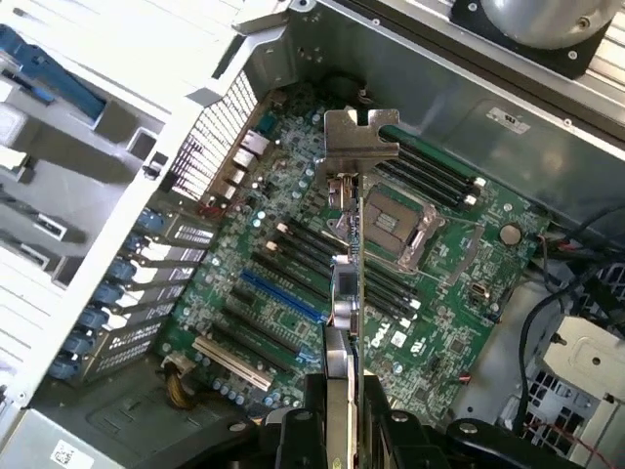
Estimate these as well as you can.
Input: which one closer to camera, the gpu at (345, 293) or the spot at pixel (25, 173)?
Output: the gpu at (345, 293)
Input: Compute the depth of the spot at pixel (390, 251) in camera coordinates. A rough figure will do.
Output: 38 cm
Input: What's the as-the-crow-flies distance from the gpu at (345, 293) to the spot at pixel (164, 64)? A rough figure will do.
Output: 41 cm
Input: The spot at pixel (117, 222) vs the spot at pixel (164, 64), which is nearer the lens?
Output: the spot at pixel (117, 222)
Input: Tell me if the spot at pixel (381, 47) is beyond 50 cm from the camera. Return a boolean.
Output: false
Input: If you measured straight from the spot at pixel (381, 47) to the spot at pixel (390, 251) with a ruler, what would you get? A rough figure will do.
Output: 19 cm
